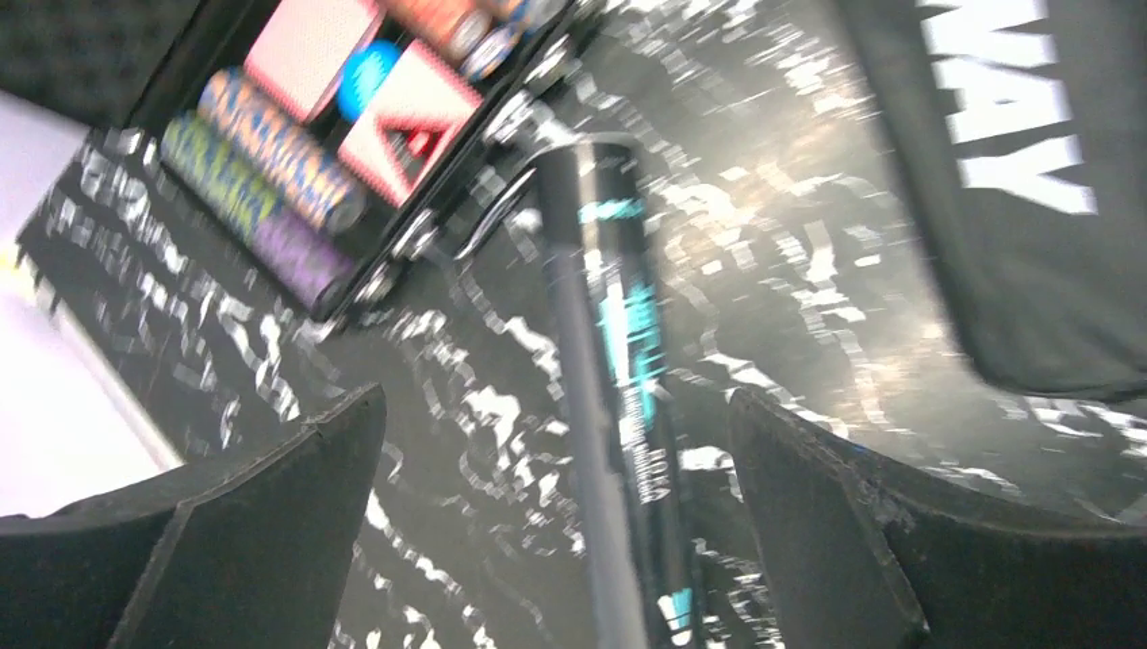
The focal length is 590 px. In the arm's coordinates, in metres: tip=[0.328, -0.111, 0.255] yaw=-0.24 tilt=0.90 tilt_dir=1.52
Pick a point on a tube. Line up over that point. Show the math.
Tube: at (624, 352)
Where the gripper would land: (635, 363)
Gap right in the picture: about -0.007 m
Gap up in the picture: about 0.007 m
Picture right, in the arm's axes = (cos(yaw), sin(yaw)) = (cos(-0.24), sin(-0.24)) = (0.971, -0.238)
Picture up, in the arm's axes = (-sin(yaw), cos(yaw)) = (0.238, 0.971)
Move = gap right * picture right + gap up * picture up = -0.007 * (0.971, -0.238) + 0.007 * (0.238, 0.971) = (-0.005, 0.008) m
New position = tip + move = (0.328, -0.111) + (-0.005, 0.008) = (0.323, -0.103) m
Distance to move = sqrt((-0.005)^2 + 0.008^2) = 0.009 m
Lined up to begin with (within 0.02 m)? 0.009 < 0.02, so yes
